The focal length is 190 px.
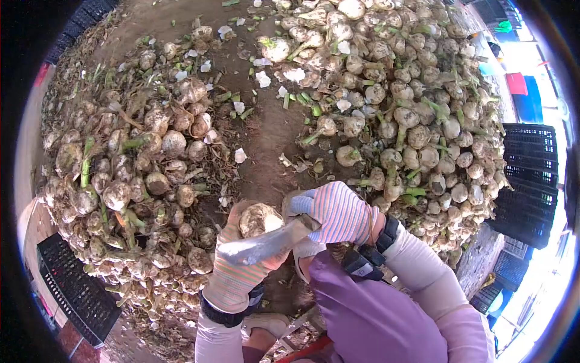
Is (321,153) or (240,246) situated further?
(321,153)

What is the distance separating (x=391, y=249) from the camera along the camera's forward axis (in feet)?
0.755

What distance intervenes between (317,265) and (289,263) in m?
0.198

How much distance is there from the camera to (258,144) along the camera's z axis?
41.1 cm

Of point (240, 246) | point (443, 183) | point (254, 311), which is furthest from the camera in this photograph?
point (254, 311)

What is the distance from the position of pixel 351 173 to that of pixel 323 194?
254 mm

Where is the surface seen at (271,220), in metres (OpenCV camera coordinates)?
(-0.029, 0.037, 0.215)

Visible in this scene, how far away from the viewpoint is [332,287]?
244 mm

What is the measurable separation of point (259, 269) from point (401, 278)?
0.228 meters

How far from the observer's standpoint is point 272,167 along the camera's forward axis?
0.425 metres

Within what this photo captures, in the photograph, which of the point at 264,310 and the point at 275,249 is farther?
the point at 264,310

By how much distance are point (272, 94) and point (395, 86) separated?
28.8 cm

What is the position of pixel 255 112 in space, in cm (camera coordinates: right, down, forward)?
(-9.4, -17.8, 39.8)

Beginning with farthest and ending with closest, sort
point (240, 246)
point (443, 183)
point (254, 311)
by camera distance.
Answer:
point (254, 311) > point (443, 183) > point (240, 246)

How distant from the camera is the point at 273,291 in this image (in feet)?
1.548

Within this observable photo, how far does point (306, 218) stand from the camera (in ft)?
0.763

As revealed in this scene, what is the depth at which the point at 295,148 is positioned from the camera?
42.9 cm

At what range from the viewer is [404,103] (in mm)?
331

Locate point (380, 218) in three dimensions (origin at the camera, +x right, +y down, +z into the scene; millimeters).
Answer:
(121, 42, 248)

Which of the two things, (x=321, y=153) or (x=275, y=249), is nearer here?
(x=275, y=249)

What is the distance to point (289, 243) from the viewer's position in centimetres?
20.1

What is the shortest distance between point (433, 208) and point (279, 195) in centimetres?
40.5

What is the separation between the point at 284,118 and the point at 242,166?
148mm
